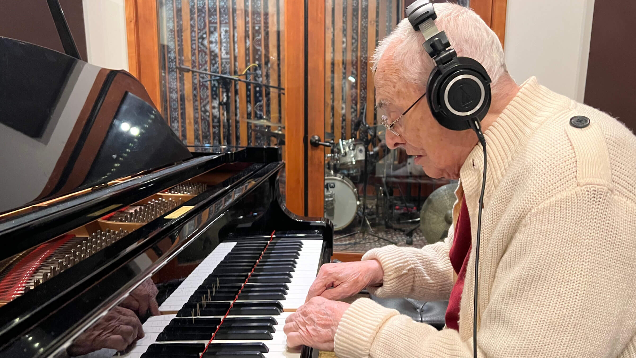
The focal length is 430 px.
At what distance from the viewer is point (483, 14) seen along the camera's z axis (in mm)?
3055

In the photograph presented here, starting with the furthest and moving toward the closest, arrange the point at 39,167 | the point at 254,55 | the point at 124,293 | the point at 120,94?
the point at 254,55
the point at 120,94
the point at 39,167
the point at 124,293

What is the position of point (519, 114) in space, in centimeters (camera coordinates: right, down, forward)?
(41, -13, 87)

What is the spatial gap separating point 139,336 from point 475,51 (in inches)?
33.7

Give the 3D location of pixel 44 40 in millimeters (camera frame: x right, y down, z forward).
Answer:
(-1592, -804, 2525)

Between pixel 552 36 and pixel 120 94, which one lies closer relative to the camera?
pixel 120 94

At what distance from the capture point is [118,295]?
28.4 inches

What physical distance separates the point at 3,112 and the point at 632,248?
1344 millimetres

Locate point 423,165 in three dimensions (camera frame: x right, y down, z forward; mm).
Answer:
(252, -33, 1037)

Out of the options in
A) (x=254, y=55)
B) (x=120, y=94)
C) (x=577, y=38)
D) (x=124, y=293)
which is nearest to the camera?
(x=124, y=293)

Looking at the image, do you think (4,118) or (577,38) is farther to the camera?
(577,38)

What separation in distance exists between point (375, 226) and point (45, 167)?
2834mm

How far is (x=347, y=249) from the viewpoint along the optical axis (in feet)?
11.5

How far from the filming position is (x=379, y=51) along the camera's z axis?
3.17 feet

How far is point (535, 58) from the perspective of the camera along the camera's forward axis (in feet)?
9.82

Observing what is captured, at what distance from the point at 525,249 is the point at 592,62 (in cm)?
259

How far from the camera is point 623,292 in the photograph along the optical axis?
699 millimetres

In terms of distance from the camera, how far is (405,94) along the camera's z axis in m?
0.94

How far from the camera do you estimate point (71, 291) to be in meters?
0.68

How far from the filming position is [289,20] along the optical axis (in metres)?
3.27

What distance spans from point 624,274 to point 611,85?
233 cm

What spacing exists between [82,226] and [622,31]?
113 inches

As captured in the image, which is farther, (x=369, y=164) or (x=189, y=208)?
(x=369, y=164)
